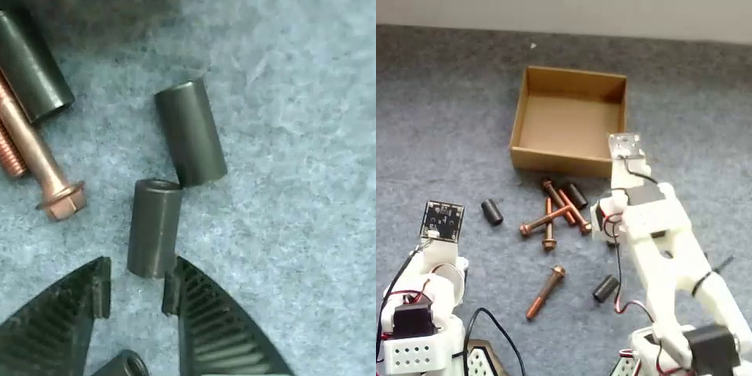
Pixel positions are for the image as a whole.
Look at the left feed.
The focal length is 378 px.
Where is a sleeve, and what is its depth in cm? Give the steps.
Pixel: (154, 227)
Edge pixels: (149, 278), (159, 179)
Size in the image = sqrt((159 - 149)**2 + (278 - 179)**2) = 100 px
Real size ~ 3.6 cm
Depth = focal length * real size / size in the image = 378 * 3.6 / 100 = 13.6 cm
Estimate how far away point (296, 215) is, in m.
0.147
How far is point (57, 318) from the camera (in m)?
0.097
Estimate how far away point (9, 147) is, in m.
0.139
